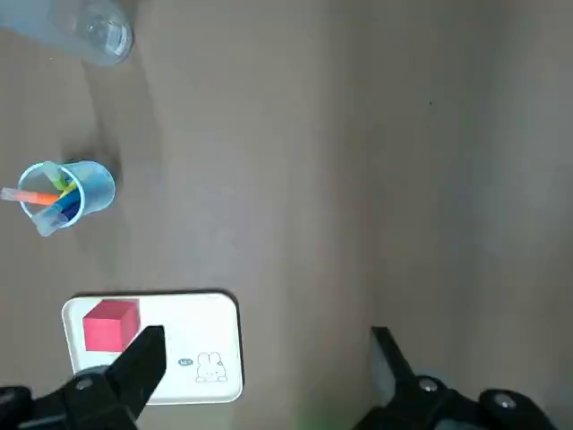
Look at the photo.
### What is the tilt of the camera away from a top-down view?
12°

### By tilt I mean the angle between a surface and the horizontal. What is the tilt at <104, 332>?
2°

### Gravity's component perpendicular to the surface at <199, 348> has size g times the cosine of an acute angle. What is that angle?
1°

